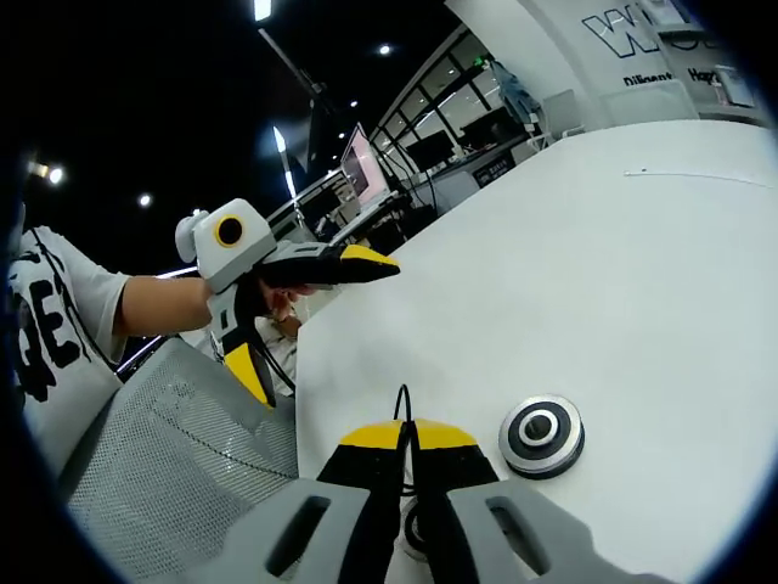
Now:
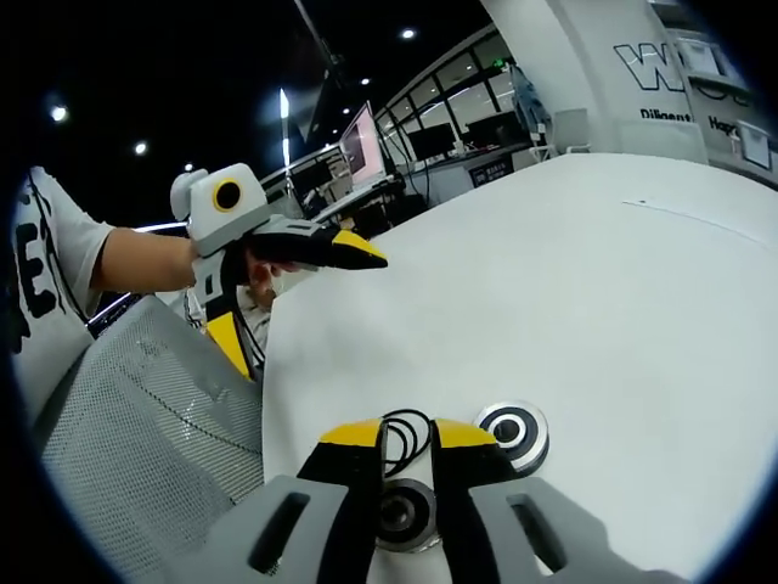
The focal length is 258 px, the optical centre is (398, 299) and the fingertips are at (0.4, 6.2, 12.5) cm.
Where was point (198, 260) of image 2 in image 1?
[212, 297]
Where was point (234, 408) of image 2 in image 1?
[274, 439]
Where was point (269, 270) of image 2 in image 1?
[286, 297]
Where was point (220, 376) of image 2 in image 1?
[256, 410]
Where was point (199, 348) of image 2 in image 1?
[232, 384]
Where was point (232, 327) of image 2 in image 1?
[248, 358]
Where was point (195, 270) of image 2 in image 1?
[210, 307]
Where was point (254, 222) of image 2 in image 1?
[261, 252]
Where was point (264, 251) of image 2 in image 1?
[275, 278]
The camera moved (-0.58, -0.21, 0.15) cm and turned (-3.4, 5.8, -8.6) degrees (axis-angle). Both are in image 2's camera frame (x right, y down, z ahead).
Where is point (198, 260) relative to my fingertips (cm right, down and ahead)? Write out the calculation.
Same point in image 1: (212, 297)
Lens distortion: too large to triangulate
Depth by eye: about 17.5 cm
Right of the camera: about -17.7 cm
Down from the camera: about -3.4 cm
From the fingertips = (right, down, depth) - fingertips = (-17.7, -3.4, 17.5) - (0.4, 6.2, 12.5) = (-18.1, -9.6, 5.0) cm
Is that point where the fingertips would close? no
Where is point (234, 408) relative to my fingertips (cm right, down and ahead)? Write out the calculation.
Same point in image 1: (274, 439)
Lens distortion: too large to triangulate
Depth by eye: about 21.4 cm
Right of the camera: about -17.5 cm
Down from the camera: about 11.6 cm
From the fingertips = (right, down, depth) - fingertips = (-17.5, 11.6, 21.4) - (0.4, 6.2, 12.5) = (-17.9, 5.4, 8.9) cm
Is that point where the fingertips would close? no
